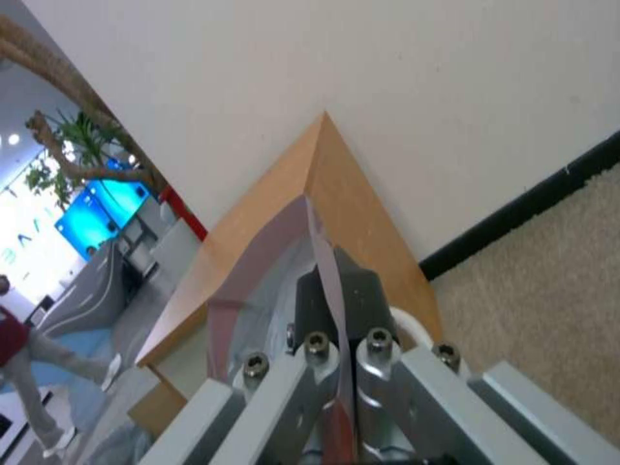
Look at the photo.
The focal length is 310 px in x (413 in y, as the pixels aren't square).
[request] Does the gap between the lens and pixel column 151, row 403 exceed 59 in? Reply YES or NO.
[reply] NO
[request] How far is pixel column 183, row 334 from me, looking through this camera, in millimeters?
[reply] It's about 490 mm away.
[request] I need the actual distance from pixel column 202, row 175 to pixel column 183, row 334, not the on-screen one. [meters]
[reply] 0.386 m or so.
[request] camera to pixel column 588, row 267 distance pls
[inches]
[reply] That's 23.1 in.
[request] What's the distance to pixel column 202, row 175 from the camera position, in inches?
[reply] Somewhere near 31.2 in.
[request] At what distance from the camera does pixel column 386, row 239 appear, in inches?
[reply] I'd estimate 25.5 in.
